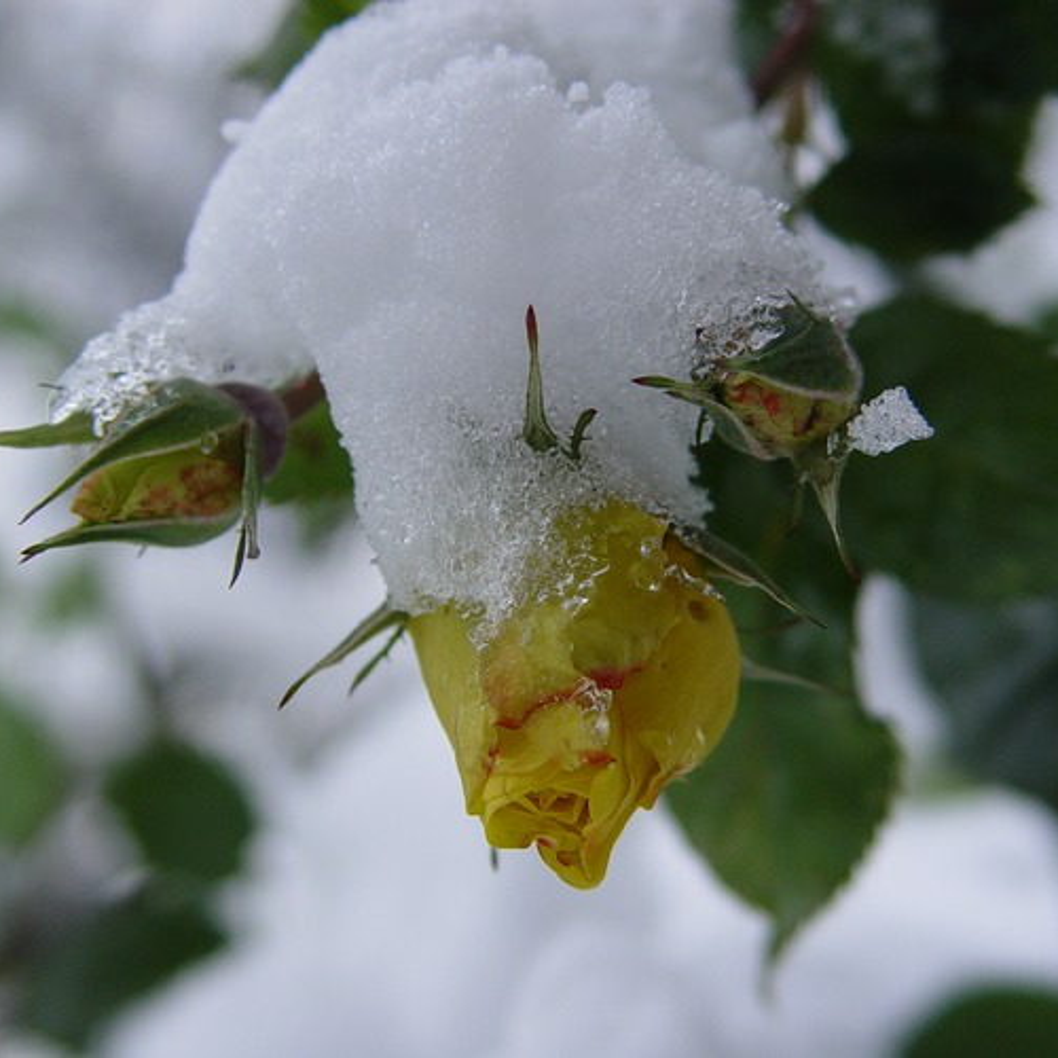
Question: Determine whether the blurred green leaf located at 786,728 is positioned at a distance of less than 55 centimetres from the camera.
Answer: Yes.

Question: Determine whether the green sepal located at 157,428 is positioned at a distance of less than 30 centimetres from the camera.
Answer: Yes.

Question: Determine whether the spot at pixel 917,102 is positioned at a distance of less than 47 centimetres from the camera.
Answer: Yes.

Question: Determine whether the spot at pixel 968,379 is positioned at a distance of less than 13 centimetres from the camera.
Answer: No.

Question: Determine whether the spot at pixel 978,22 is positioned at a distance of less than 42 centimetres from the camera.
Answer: Yes.

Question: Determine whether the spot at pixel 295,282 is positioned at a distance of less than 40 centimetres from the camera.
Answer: Yes.

